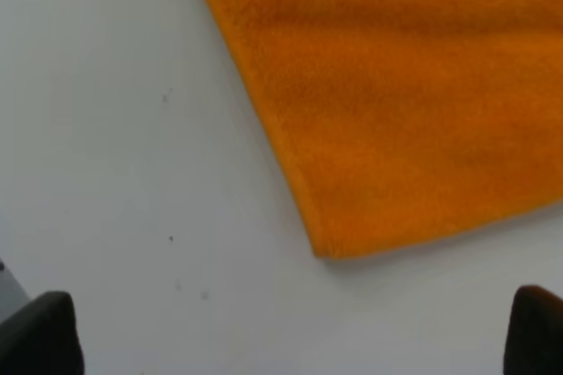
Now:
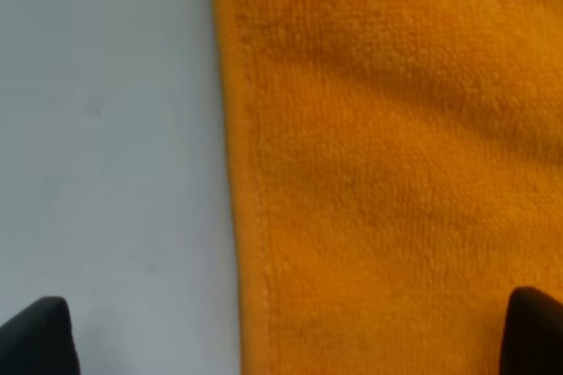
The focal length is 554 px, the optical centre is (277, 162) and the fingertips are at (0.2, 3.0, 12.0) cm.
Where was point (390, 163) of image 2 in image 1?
[350, 68]
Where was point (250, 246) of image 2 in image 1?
[282, 149]
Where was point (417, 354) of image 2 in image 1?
[419, 191]
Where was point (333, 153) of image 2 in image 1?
[312, 73]
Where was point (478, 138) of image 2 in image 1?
[401, 34]
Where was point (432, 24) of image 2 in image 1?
out of view
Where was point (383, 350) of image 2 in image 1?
[393, 195]
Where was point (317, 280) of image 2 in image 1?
[332, 159]
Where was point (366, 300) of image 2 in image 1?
[370, 164]
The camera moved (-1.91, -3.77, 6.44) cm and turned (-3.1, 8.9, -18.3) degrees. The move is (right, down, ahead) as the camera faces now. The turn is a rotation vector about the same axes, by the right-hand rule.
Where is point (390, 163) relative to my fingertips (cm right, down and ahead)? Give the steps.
In image 1: (350, 68)
Lens distortion: small
With the camera's turn undone = (350, 68) rotated by (3.1, -8.9, 18.3) degrees = (296, 53)
Parallax in y = 53 - 163 = -110 px
Pixels from centre = 53 - 162 = -109 px
Depth = (focal length × move down - pixels from centre × move ahead) / parallax = (554 × (-3.77) - (-109) × 6.44) / (-110) = (-2088.58 - (-701.96)) / (-110) = -1386.62 / (-110) = 12.6 cm
Right of the camera = (x - centre x) × depth / focal length = (390 - 277) × 12.6 / 554 = 2.6 cm
Down from the camera = (y - centre y) × depth / focal length = (163 - 162) × 12.6 / 554 = 0.0 cm
Offset = (right, down, depth) - fingertips = (2.6, 0.0, 12.6) - (0.2, 3.0, 12.0) = (2.4, -3.0, 0.6) cm
Between the fingers? no
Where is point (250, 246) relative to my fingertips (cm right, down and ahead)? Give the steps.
In image 1: (282, 149)
Lens distortion: small
With the camera's turn undone = (282, 149) rotated by (3.1, -8.9, 18.3) degrees = (205, 108)
Parallax in y = 108 - 246 = -138 px
Pixels from centre = 108 - 162 = -54 px
Depth = (focal length × move down - pixels from centre × move ahead) / parallax = (554 × (-3.77) - (-54) × 6.44) / (-138) = (-2088.58 - (-347.76)) / (-138) = -1740.82 / (-138) = 12.6 cm
Right of the camera = (x - centre x) × depth / focal length = (250 - 277) × 12.6 / 554 = -0.6 cm
Down from the camera = (y - centre y) × depth / focal length = (246 - 162) × 12.6 / 554 = 1.9 cm
Offset = (right, down, depth) - fingertips = (-0.6, 1.9, 12.6) - (0.2, 3.0, 12.0) = (-0.8, -1.1, 0.6) cm
Between the fingers? maybe
